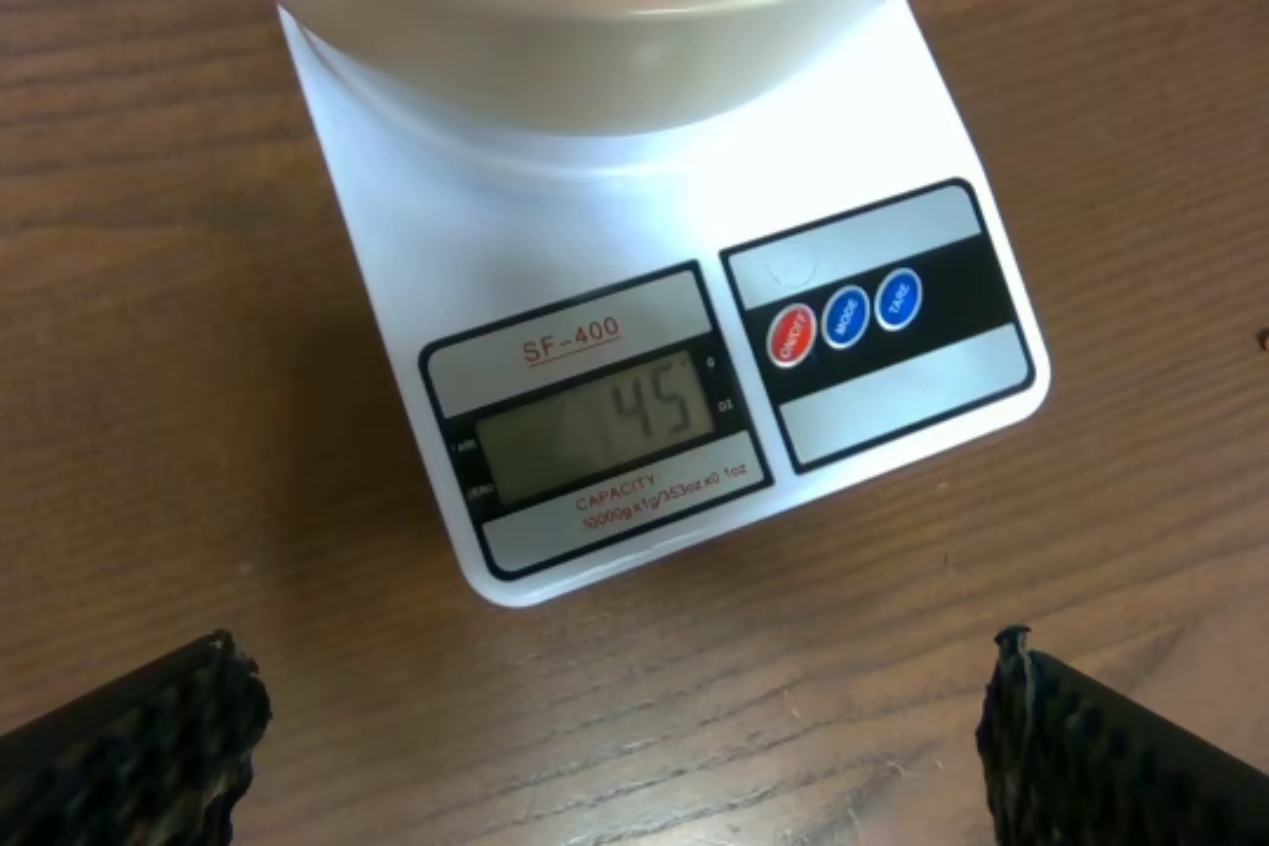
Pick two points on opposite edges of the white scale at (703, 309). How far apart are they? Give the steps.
True size ≈ 14.6 cm
Edge pixels: (378, 318), (960, 124)
Size in the image = √((960 − 378)² + (318 − 124)²) = 613 px
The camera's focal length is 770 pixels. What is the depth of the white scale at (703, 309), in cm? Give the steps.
Depth = focal length × true size ÷ size in the image = 770 × 14.6 ÷ 613 = 18.3 cm
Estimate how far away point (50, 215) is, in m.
0.186
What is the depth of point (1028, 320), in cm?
18.5
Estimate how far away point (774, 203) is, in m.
0.179
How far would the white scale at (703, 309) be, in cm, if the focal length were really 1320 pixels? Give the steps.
Depth = focal length × true size ÷ size in the image = 1320 × 14.6 ÷ 613 = 31.4 cm
